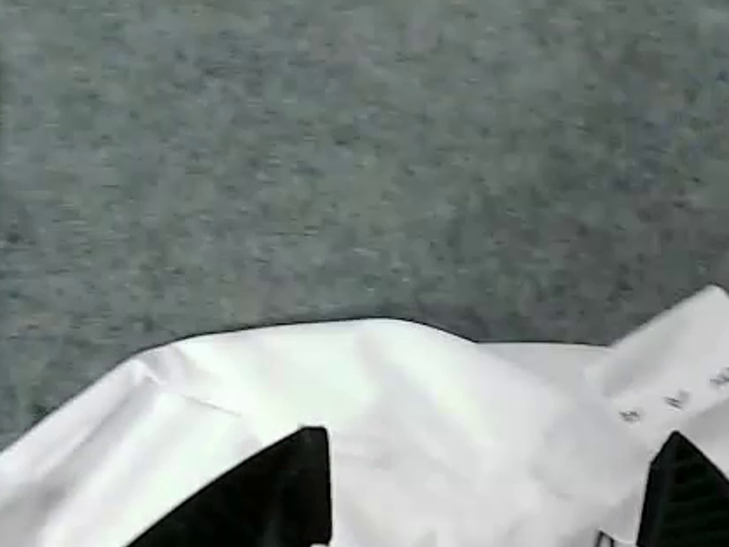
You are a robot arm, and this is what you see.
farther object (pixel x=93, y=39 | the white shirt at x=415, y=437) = pixel x=93, y=39
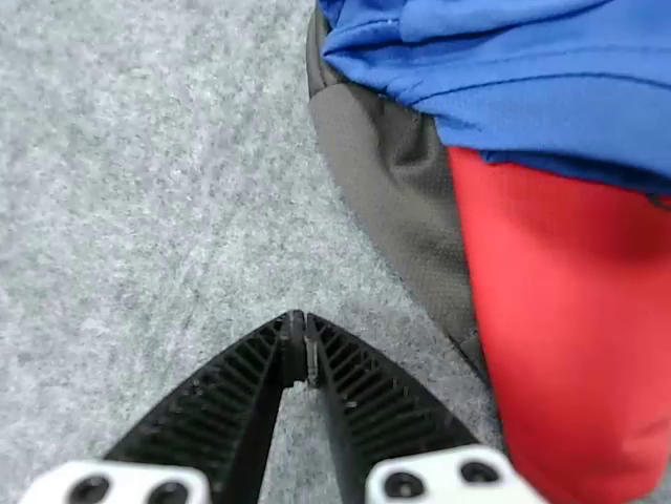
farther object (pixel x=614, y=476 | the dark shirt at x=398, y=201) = the dark shirt at x=398, y=201
